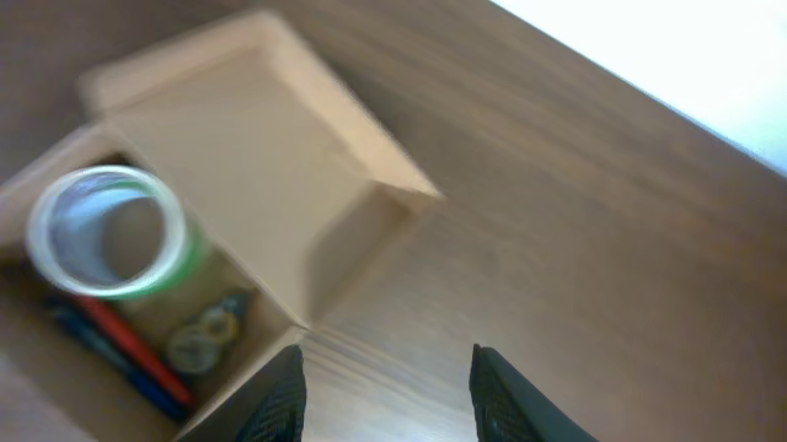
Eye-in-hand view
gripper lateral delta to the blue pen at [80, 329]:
9 in to the left
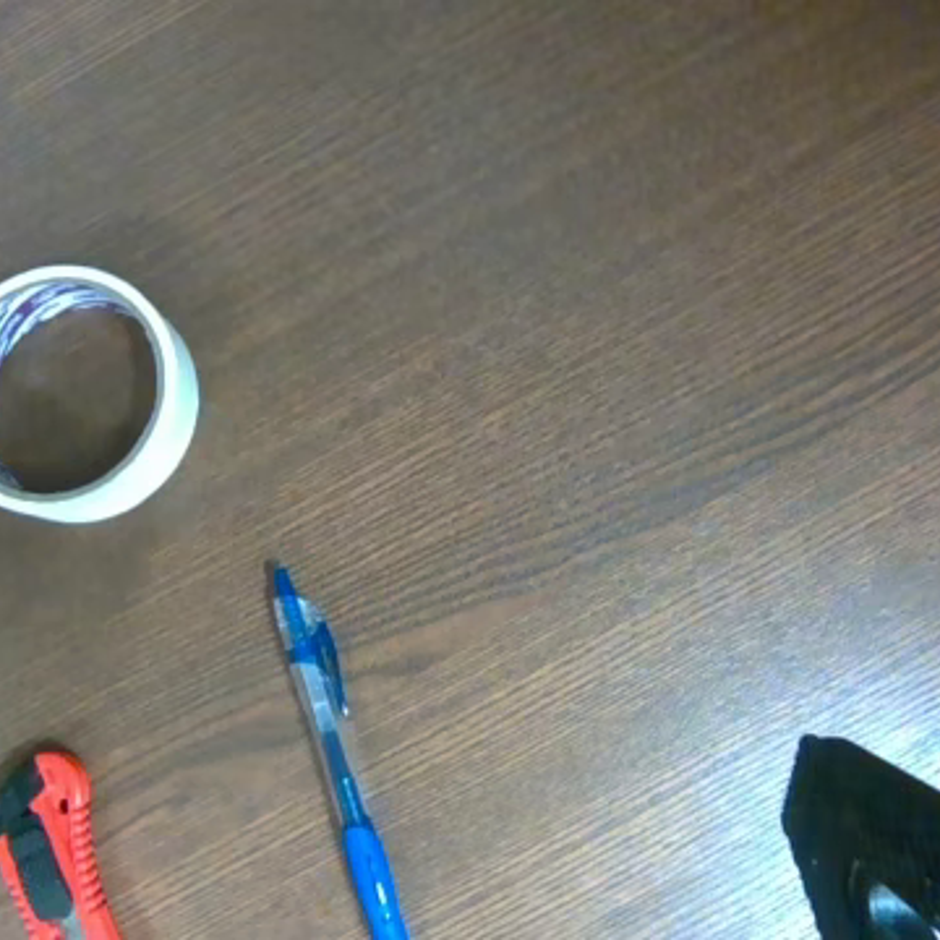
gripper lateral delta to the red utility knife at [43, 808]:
5 in to the left
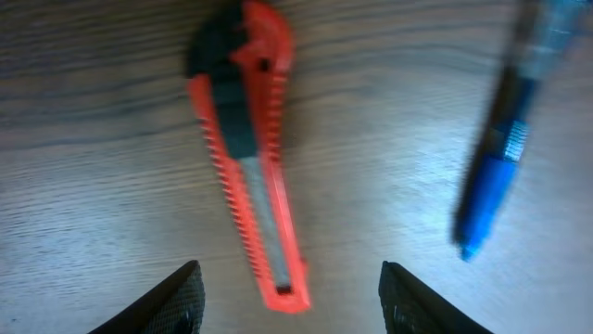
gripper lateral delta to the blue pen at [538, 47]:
3 in to the right
